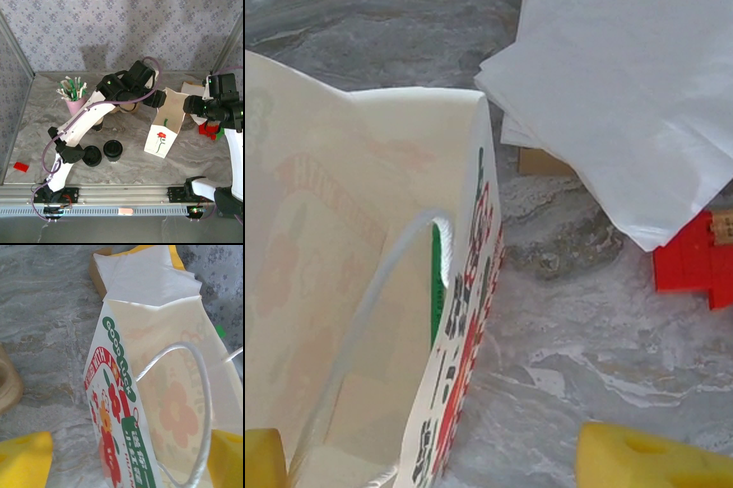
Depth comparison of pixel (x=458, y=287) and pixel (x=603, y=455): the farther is pixel (x=458, y=287).
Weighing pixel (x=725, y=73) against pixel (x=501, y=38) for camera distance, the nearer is pixel (x=725, y=73).
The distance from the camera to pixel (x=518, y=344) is 0.430 m.
